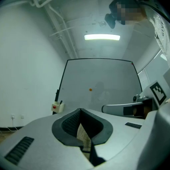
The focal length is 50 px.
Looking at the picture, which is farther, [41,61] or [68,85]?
[41,61]

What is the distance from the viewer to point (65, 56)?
8.677 ft

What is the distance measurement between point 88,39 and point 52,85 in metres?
2.36

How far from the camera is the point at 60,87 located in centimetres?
72.1

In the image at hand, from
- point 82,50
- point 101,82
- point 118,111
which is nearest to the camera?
point 118,111

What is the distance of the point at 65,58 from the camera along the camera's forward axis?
8.951 ft

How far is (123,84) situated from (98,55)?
10.058 feet

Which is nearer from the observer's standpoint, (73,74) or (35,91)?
(73,74)

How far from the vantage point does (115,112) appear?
0.11 metres

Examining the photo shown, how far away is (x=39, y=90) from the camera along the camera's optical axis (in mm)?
1275

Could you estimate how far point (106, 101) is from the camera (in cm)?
60.3

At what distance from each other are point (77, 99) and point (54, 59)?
2.19 m

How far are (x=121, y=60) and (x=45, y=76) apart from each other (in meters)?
2.27

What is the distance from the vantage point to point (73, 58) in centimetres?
298.4

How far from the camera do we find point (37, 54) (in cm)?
102.0

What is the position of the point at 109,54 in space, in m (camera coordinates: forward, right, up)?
(2.840, 1.650, 1.990)

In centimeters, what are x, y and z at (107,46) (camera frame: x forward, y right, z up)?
(243.2, 136.3, 221.8)
